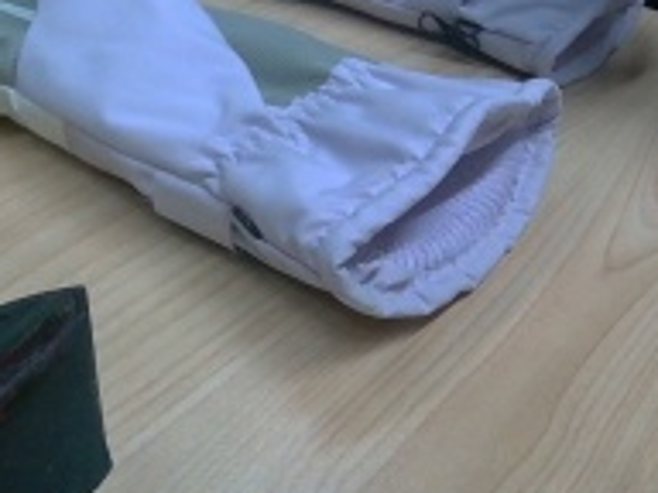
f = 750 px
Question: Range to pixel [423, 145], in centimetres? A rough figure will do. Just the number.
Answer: 18

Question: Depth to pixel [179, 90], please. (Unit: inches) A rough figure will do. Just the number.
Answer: 8

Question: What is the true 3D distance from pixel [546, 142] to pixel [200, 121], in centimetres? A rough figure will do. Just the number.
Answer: 10

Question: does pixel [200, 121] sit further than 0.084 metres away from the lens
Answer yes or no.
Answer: yes

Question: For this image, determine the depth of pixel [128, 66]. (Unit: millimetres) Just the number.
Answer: 222

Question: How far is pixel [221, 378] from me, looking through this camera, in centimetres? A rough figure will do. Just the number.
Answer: 17

